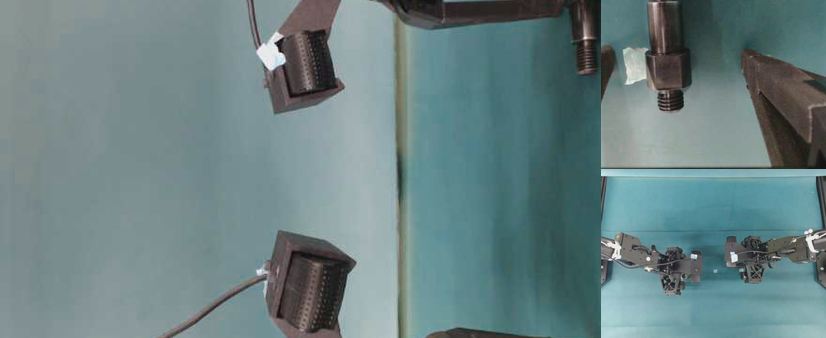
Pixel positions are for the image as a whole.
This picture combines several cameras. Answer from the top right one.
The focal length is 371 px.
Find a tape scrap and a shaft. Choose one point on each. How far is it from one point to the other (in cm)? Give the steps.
Tape scrap: at (635, 65), depth ≈ 16.6 cm
Shaft: at (665, 49), depth ≈ 16.1 cm
Offset in the image plane ≈ 1.5 cm
Depth offset = 16.6 - 16.1 = 0.5 cm
Straight-line distance = sqrt(offset in the image plane^2 + depth offset^2) = sqrt(1.5^2 + 0.5^2) = 1.6 cm
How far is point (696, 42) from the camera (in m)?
0.165
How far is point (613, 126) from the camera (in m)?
0.174
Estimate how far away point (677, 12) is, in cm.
16.1
